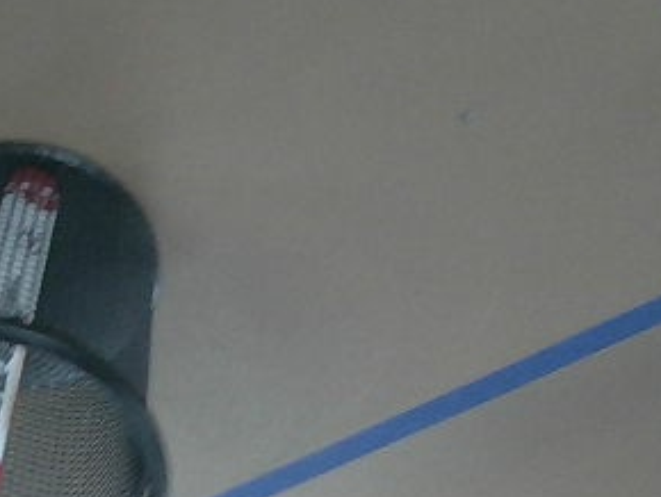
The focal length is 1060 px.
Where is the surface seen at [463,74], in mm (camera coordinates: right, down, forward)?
(37, -49, 311)

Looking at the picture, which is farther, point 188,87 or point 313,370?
point 313,370

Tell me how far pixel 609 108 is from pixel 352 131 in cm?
7.5

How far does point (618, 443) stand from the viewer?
0.384 m

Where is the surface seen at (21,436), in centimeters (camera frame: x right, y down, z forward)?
(-9.6, 5.9, 32.0)

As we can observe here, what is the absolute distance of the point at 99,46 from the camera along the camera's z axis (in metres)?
0.294

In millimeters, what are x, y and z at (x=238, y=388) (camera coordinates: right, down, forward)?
(-31, 47, 354)

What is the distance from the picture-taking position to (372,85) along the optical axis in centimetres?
31.0

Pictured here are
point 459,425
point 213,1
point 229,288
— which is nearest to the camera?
point 213,1

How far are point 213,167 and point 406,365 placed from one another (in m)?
0.097

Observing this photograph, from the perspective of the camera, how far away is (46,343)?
0.220m

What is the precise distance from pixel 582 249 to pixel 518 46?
0.071 metres

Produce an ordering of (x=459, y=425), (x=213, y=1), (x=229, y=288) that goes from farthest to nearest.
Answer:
(x=459, y=425) > (x=229, y=288) > (x=213, y=1)

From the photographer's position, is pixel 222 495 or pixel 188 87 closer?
pixel 188 87

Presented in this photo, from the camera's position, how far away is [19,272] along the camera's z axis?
244 millimetres

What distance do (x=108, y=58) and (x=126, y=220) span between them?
0.045m

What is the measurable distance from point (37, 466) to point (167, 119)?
110mm

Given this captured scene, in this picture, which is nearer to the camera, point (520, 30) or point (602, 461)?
point (520, 30)

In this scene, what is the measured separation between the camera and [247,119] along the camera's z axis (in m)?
0.309

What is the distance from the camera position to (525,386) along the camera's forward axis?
14.45 inches

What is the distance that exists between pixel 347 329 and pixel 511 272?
55 mm

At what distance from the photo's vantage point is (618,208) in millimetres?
339

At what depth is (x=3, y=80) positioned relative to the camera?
295 millimetres
